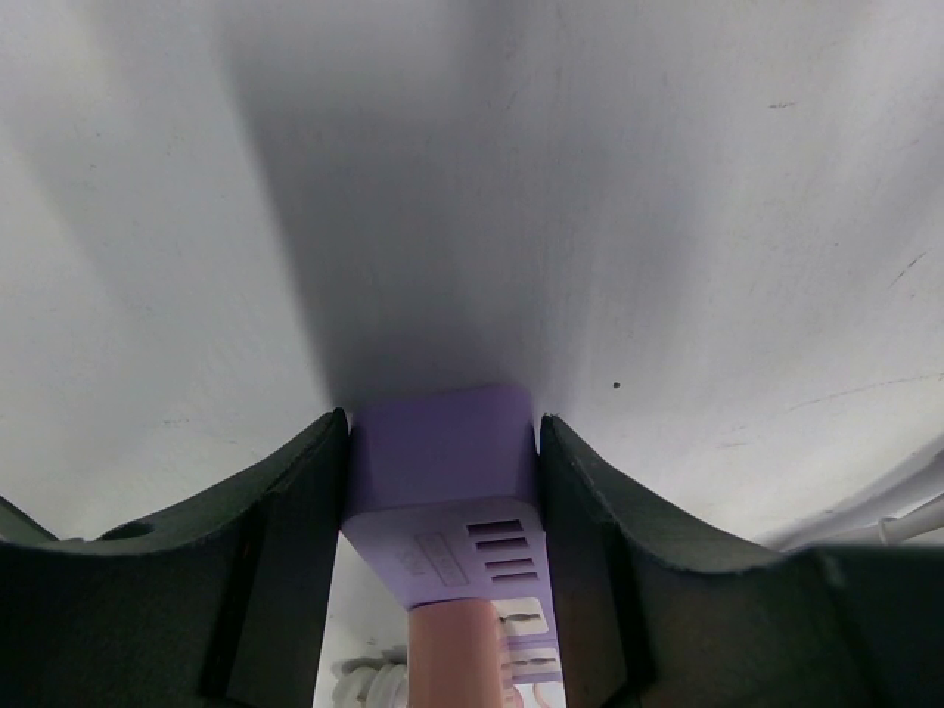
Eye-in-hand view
[INFO] the lilac power strip z-depth: 13.1 cm
[INFO] end effector tip to the small label near 434,546 distance: 3.0 cm
